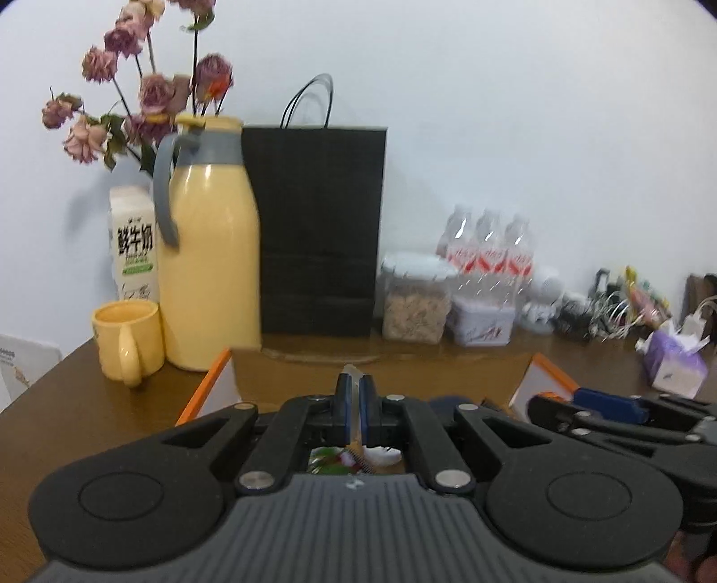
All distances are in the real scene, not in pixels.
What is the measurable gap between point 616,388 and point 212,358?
58.0cm

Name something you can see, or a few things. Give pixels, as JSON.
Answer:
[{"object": "thin pale sheet", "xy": [352, 372]}]

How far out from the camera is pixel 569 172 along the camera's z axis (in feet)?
1.914

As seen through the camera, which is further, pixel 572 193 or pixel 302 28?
pixel 572 193

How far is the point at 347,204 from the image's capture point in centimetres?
48.1

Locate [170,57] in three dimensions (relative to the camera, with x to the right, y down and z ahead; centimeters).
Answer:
(-37.9, -49.3, 46.9)

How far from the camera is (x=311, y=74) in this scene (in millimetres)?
511

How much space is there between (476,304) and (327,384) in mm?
329

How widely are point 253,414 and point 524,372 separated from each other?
1.100 feet

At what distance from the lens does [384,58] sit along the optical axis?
0.506m

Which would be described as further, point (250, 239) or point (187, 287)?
point (250, 239)

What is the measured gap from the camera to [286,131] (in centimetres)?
45.4

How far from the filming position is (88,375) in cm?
32.3

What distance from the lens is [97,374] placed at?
33.0 cm

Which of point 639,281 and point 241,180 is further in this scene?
point 639,281

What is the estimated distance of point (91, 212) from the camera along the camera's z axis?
54.8 centimetres

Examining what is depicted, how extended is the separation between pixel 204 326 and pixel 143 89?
33.4 cm

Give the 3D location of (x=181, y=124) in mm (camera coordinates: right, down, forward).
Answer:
(-197, -198, 303)
